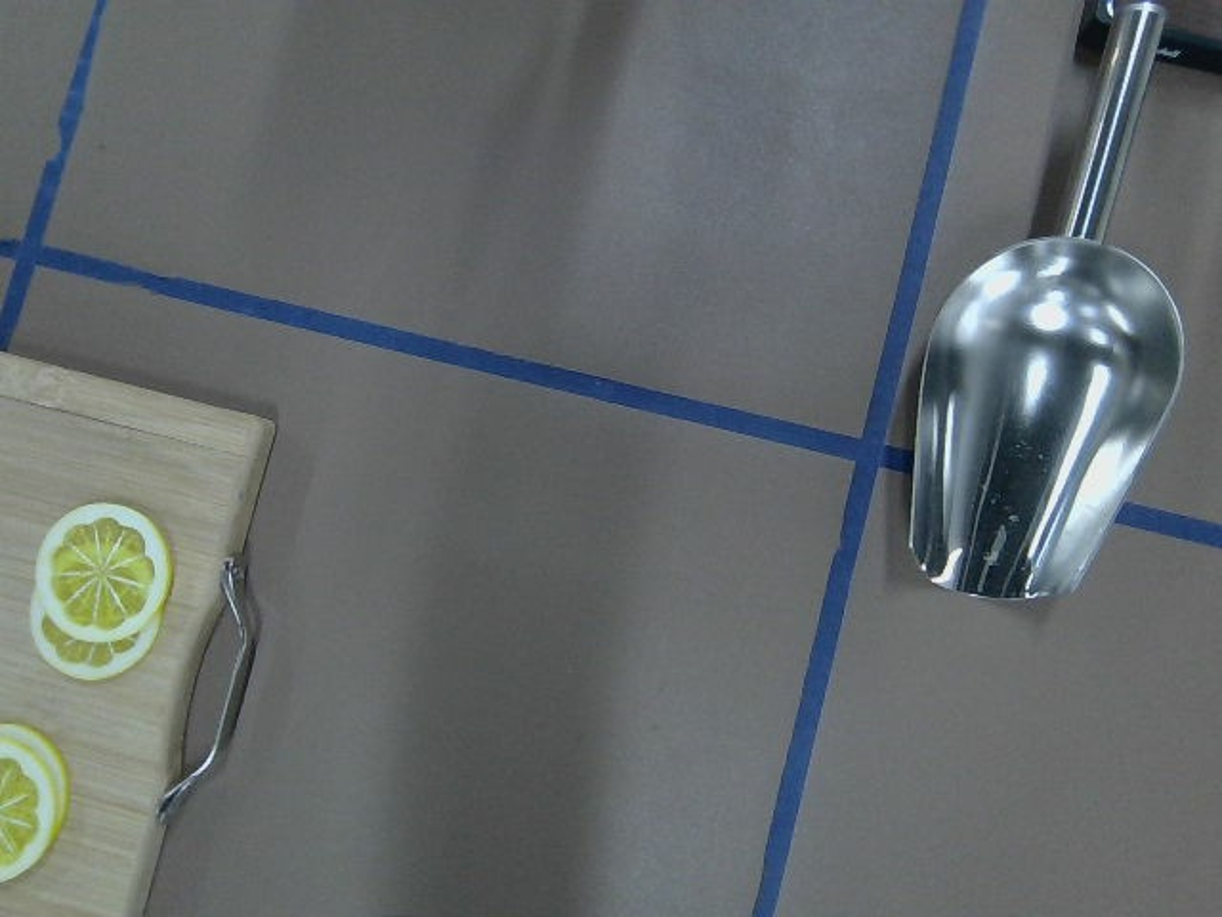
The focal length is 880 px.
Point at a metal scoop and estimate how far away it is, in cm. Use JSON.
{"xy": [1032, 432], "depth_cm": 34.3}
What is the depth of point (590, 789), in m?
0.379
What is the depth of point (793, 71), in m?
0.399
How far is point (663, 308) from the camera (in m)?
0.394
